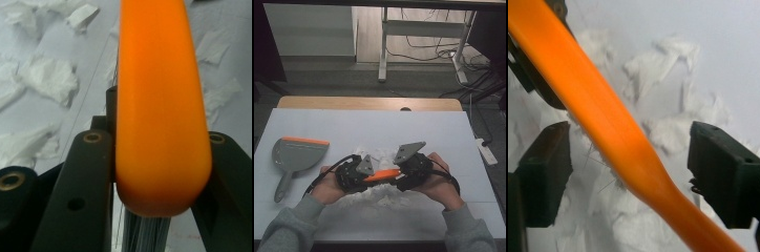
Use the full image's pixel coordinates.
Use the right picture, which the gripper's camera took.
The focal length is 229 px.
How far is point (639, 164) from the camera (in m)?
0.084
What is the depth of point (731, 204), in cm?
7.4
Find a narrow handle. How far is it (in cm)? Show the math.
Position in the image: (597, 105)
Endpoints: (595, 146), (631, 116)
Size in pixels = √((631 − 595)² + (146 − 116)²) = 47 px
Physical size ≈ 1.7 cm
Distance = focal length × physical size ÷ size in pixels = 229 × 1.7 ÷ 47 = 8.3 cm
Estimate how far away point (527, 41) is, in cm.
8.8
